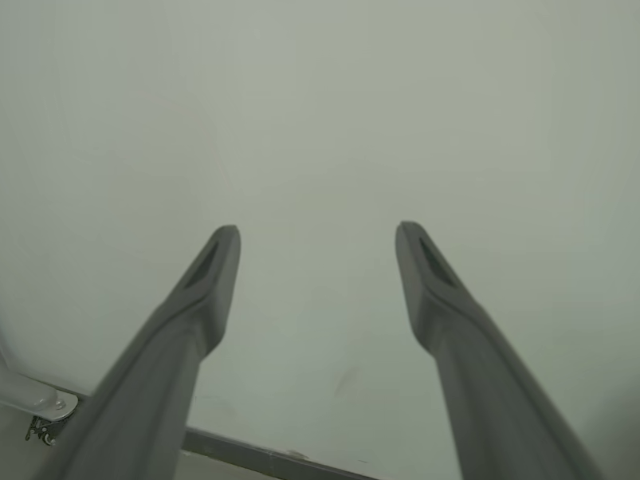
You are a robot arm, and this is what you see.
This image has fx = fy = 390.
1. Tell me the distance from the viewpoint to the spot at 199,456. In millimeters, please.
Approximately 558 mm.
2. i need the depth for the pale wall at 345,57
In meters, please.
Approximately 0.279 m.
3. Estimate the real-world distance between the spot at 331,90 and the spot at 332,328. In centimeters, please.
Approximately 22.3 cm.
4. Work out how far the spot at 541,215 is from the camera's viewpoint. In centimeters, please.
Approximately 28.5 cm.
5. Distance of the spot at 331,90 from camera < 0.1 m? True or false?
False.
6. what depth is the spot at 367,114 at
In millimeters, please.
Approximately 292 mm.
